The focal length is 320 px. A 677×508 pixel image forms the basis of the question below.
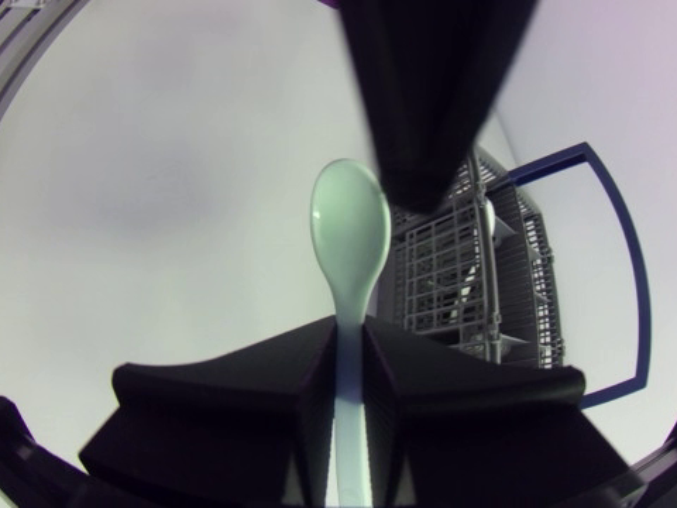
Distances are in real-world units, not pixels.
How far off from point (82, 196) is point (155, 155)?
64 millimetres

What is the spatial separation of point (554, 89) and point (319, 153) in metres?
0.721

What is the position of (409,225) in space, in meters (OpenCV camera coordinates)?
(0.063, -0.025, 0.277)

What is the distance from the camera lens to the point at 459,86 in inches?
3.91

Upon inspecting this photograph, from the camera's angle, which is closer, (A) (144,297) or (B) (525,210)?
(A) (144,297)

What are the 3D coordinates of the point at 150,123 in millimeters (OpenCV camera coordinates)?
(-147, -98, 203)

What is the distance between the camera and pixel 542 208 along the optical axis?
2.100ft

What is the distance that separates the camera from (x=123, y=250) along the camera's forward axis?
0.172m

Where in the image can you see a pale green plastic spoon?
(349,223)

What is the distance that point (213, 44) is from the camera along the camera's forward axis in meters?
0.259

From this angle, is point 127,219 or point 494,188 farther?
point 494,188

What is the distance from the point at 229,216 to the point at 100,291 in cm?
10.8

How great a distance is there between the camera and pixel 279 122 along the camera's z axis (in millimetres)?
282

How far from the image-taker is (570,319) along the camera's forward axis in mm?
552

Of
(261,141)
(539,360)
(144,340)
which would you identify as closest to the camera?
(144,340)

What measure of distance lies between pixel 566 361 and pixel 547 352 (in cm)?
43.2

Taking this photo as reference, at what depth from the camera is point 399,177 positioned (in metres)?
0.124

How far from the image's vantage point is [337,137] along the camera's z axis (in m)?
0.321
